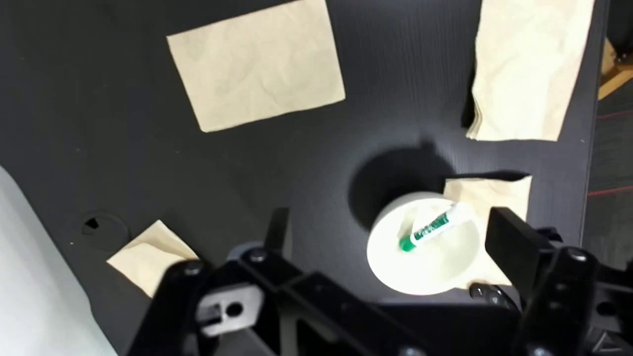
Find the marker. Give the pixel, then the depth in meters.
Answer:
(429, 228), 0.396 meters

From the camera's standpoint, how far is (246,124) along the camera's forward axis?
0.411 meters

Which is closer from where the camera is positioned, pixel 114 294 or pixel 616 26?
pixel 114 294

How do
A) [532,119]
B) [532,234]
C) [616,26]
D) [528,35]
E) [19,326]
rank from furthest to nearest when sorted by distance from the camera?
[616,26] > [19,326] > [532,119] > [528,35] > [532,234]

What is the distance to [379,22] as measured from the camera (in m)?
0.360

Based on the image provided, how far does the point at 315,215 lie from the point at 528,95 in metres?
0.275

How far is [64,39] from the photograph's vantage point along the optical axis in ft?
1.230

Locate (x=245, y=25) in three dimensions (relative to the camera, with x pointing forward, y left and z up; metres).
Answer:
(0.364, 0.074, 0.155)

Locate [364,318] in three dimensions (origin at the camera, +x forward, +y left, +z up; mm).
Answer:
(81, -10, -31)

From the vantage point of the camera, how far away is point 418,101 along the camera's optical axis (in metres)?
0.394

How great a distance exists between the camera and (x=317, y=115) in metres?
0.404

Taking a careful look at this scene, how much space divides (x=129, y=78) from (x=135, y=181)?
0.126 meters

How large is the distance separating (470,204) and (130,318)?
51.5 cm

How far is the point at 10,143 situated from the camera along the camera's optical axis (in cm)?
42.7

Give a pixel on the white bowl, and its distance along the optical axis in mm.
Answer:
(420, 282), 460 mm

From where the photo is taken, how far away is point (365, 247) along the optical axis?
1.581ft

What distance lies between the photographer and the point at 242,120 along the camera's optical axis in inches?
16.09

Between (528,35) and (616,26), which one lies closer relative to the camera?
(528,35)

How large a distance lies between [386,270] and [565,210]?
0.232 m
